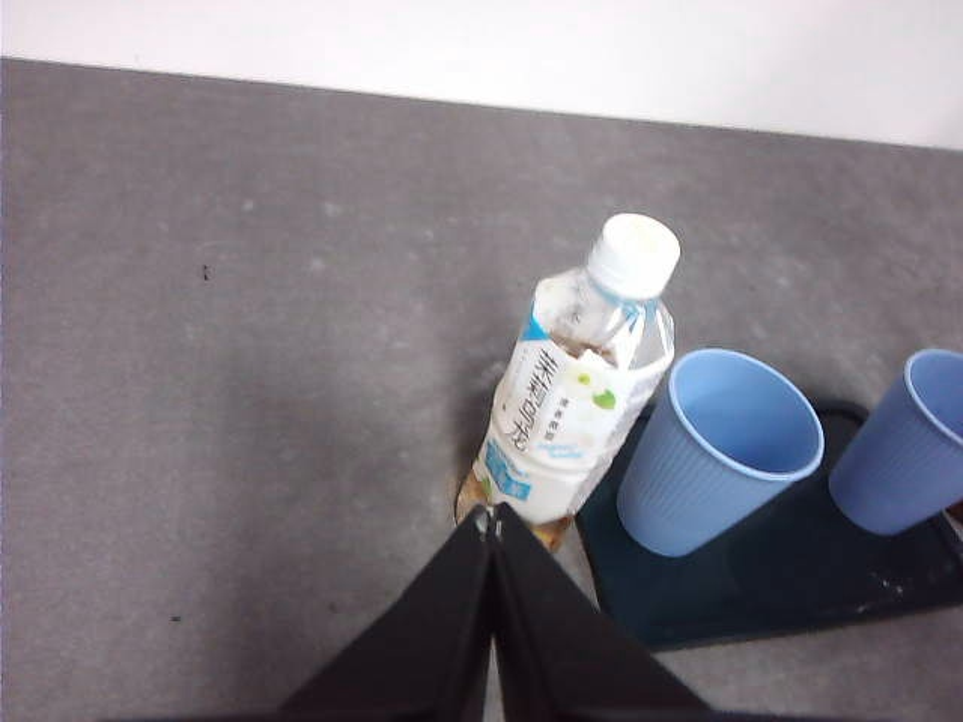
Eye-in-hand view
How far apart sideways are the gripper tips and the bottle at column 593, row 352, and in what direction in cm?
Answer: 3.8 centimetres right
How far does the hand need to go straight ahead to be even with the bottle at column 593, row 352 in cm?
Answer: ~14.2 centimetres
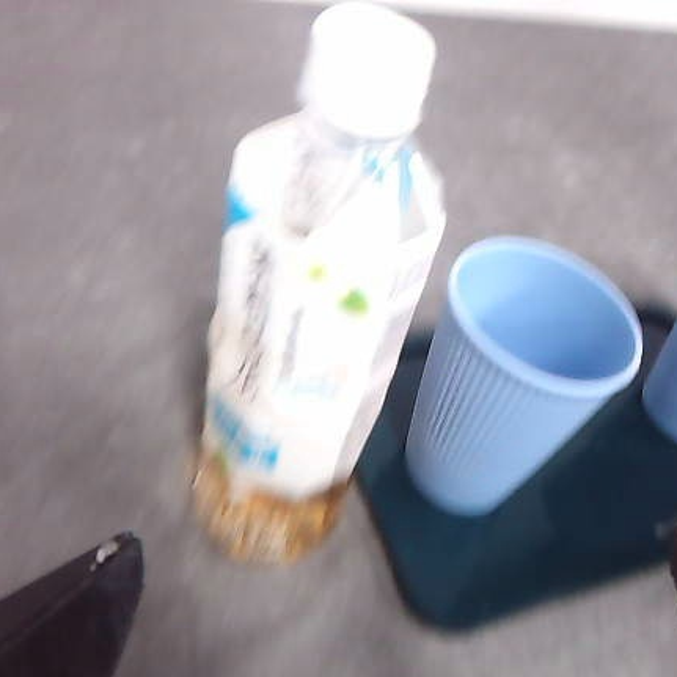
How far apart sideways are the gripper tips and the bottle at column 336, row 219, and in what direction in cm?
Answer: 2.0 centimetres left
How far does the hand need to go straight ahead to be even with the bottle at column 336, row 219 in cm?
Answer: ~8.2 centimetres
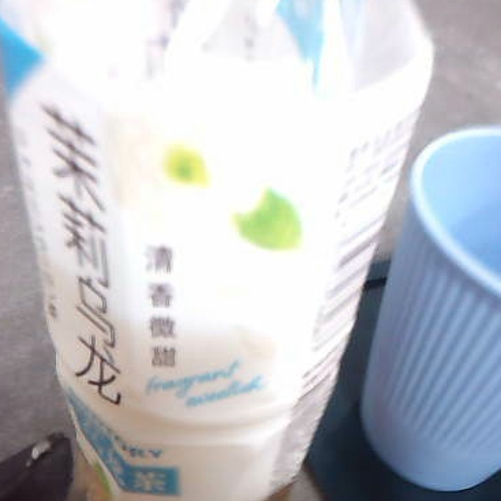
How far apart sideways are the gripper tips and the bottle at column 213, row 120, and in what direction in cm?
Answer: 1.2 centimetres left
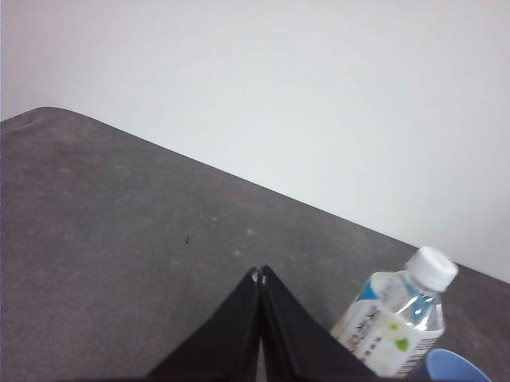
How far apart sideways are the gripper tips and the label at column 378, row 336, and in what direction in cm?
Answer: 8.5 centimetres right
